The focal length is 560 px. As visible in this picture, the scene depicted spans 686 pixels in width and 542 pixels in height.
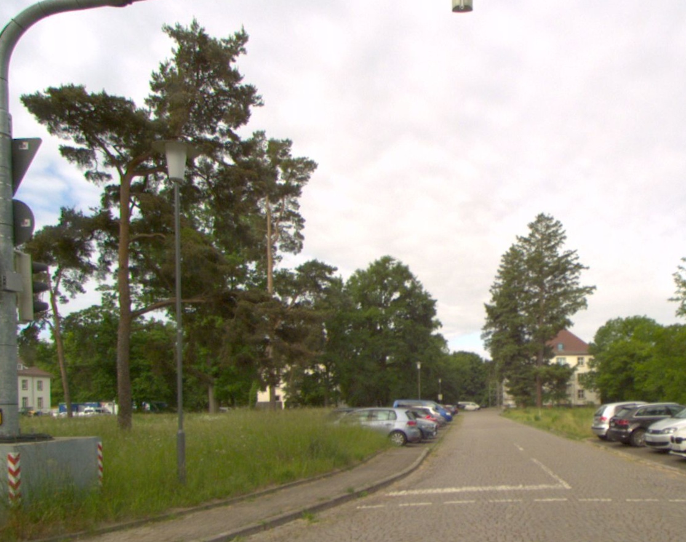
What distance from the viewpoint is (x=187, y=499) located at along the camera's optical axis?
8.42 m

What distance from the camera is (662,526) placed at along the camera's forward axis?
618 centimetres

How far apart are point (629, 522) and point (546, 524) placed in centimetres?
117

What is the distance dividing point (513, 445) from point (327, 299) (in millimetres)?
51491

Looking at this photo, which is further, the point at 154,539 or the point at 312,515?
the point at 312,515

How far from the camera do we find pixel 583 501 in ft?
26.6

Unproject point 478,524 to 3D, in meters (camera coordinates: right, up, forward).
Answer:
(1.80, -3.39, 6.94)

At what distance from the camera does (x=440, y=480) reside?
11.7 m

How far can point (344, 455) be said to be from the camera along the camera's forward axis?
41.9 ft

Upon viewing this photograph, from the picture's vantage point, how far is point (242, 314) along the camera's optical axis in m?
20.6

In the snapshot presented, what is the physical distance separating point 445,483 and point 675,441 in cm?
608

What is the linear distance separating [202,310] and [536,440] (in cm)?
1423

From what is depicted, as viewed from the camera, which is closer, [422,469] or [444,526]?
[444,526]

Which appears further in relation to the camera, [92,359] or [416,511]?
[92,359]

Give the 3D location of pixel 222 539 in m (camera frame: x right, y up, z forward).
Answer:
(-1.51, -3.34, 6.94)

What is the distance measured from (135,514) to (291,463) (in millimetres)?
4019

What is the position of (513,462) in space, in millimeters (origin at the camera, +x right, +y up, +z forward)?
(4664, -5155, 14293)

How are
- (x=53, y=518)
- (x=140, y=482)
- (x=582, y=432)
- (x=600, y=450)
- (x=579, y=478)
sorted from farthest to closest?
(x=582, y=432) > (x=600, y=450) > (x=579, y=478) > (x=140, y=482) > (x=53, y=518)

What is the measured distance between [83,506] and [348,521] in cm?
332

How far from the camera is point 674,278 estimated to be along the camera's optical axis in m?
22.3

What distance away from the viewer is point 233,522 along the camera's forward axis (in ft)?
26.2

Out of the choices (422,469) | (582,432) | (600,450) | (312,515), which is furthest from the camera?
(582,432)

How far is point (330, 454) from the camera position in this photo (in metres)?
12.7
